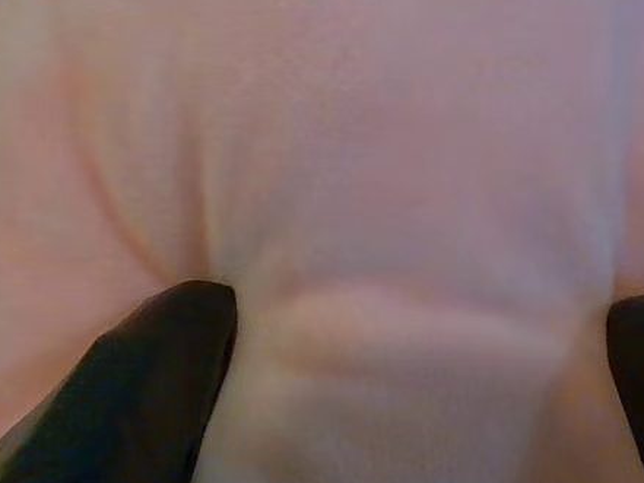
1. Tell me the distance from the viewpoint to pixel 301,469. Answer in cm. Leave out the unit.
8.2
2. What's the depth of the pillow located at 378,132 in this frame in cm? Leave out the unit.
8.7
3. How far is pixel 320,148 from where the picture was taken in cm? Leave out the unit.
8.9
